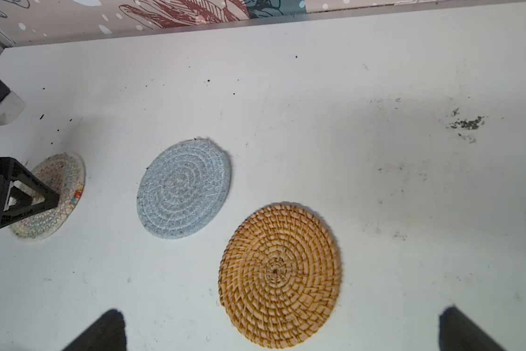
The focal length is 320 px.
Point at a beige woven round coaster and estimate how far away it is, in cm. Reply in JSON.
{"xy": [278, 278], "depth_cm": 26.9}
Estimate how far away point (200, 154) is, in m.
0.35
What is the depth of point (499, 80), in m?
0.30
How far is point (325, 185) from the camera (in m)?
0.30
